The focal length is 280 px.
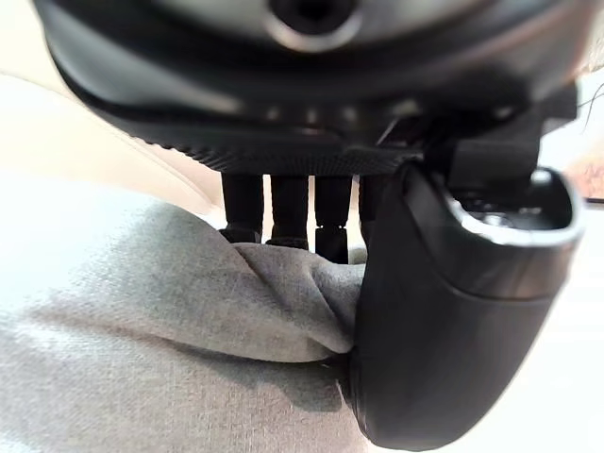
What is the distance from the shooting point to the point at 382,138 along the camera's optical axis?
5.9cm

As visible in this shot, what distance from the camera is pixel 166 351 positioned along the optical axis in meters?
0.069

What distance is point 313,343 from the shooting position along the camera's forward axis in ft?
0.245

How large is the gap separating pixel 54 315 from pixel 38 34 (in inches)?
16.23

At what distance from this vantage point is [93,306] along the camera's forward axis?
66mm

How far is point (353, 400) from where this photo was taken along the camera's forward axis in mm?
78

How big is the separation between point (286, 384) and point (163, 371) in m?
0.031

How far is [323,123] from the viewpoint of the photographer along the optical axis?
2.17 inches

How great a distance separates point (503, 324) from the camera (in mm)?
50

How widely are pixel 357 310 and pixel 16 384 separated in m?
0.078

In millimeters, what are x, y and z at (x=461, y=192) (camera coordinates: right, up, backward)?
(28, 9, -54)

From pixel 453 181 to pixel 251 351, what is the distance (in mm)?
60

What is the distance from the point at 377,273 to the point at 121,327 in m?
0.062

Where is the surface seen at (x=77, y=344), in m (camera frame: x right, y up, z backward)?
(-0.055, -0.024, -0.064)

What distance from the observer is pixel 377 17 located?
0.041m

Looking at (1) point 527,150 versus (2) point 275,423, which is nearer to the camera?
(1) point 527,150

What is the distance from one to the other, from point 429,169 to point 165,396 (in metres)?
0.079

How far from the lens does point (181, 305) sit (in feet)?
0.222

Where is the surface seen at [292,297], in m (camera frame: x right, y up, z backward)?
(-0.006, -0.015, -0.073)

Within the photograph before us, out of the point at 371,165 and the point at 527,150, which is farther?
the point at 371,165

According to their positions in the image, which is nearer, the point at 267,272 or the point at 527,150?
the point at 527,150
